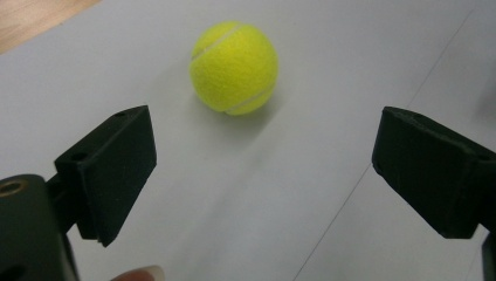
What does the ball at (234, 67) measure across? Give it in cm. About 6.1 centimeters.
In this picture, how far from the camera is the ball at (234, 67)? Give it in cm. About 16.2 centimeters.
